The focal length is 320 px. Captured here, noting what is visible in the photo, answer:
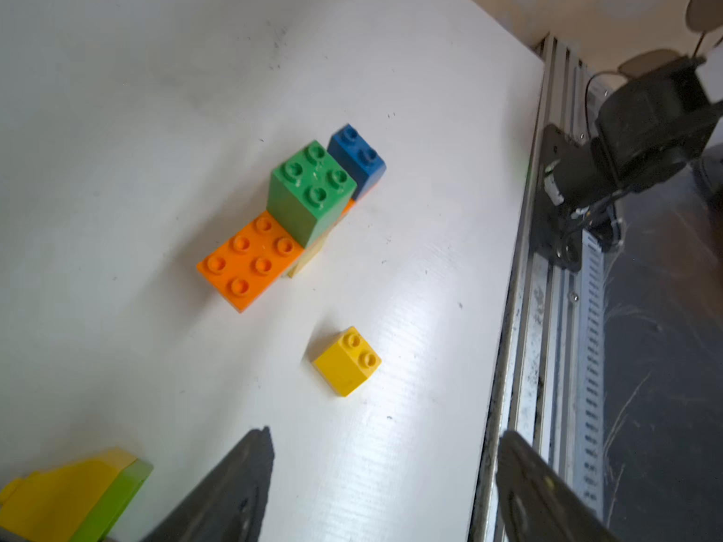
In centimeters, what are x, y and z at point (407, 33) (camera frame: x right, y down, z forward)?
(5.7, -26.4, 36.6)

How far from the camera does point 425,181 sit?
312 mm

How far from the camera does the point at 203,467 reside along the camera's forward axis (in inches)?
7.53

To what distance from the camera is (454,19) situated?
0.408 metres

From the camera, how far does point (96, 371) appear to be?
188 millimetres

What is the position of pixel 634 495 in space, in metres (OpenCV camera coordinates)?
(0.269, 0.207, 0.289)

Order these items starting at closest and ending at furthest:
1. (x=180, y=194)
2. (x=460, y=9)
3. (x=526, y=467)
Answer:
(x=526, y=467), (x=180, y=194), (x=460, y=9)

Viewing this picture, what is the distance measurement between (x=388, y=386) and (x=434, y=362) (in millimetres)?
45

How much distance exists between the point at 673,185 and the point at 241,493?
2.384ft

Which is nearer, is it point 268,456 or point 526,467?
point 526,467

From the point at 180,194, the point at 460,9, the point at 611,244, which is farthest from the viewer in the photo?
the point at 460,9

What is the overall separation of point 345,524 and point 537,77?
55.8 centimetres

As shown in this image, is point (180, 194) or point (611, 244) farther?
point (611, 244)

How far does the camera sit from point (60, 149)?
213 millimetres

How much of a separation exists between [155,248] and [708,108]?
0.436 meters

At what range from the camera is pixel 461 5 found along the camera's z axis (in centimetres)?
42.3

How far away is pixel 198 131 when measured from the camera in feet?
0.808

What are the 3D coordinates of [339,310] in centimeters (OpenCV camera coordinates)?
(-1.5, 2.8, 24.5)

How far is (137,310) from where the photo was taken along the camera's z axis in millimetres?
202

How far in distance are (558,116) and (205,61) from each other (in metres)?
0.446

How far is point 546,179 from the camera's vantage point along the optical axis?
363mm

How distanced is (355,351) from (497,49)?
0.449 meters
